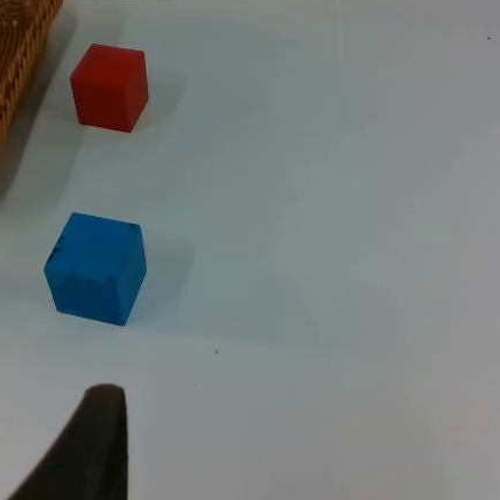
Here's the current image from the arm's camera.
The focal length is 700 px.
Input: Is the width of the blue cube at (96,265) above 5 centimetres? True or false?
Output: true
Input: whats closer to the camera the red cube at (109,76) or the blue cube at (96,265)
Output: blue cube
